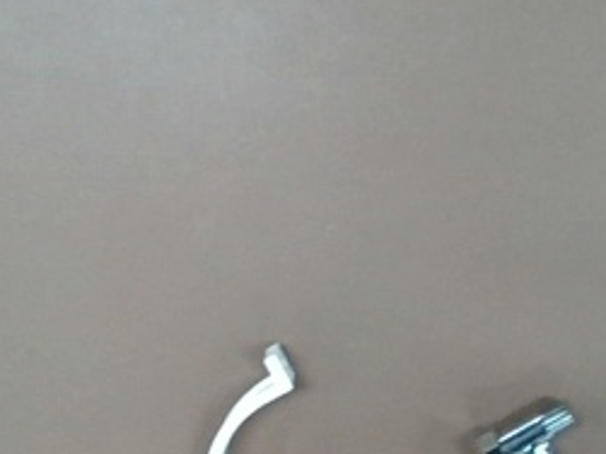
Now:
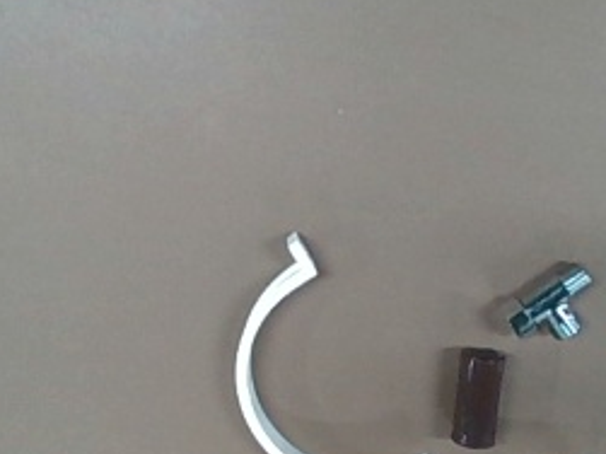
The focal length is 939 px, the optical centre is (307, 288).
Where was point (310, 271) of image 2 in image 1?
[289, 383]
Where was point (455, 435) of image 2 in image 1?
out of view
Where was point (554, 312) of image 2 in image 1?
[532, 450]
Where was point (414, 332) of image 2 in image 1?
[389, 453]
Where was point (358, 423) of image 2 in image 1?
out of view
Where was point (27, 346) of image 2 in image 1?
[8, 428]
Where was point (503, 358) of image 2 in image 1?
out of view
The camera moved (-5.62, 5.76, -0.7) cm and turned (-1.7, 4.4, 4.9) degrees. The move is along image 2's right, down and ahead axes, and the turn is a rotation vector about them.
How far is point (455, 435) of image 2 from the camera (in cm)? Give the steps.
Match in image 1: out of view, so can't triangulate
Depth ≈ 61.5 cm
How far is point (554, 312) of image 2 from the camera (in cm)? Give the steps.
Match in image 1: (532, 450)
Lens distortion: small
Without the rotation = (532, 450) rotated by (1.7, -4.4, -4.9) degrees = (468, 403)
Shift in y = 403 - 312 = 91 px
Pixels from centre = 403 - 288 = 115 px
Depth = (focal length * move down - pixels from centre * move ahead) / shift = (939 * 5.76 - 115 * (-0.7)) / 91 = (5408.64 - (-80.5)) / 91 = 5489.14 / 91 = 60.3 cm
